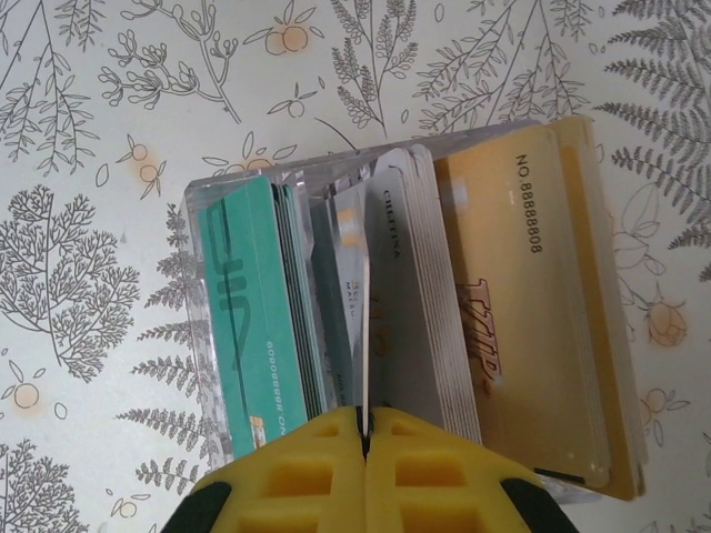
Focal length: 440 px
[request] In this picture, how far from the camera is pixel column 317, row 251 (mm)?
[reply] Approx. 139 mm
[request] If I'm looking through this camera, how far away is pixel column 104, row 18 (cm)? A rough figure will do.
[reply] Approx. 17 cm
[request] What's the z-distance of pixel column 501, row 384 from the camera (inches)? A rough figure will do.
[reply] Approx. 5 in
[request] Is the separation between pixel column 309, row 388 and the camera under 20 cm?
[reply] Yes
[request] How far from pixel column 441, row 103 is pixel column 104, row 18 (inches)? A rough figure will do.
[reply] Approx. 5 in
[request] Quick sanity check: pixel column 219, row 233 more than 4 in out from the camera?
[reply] Yes
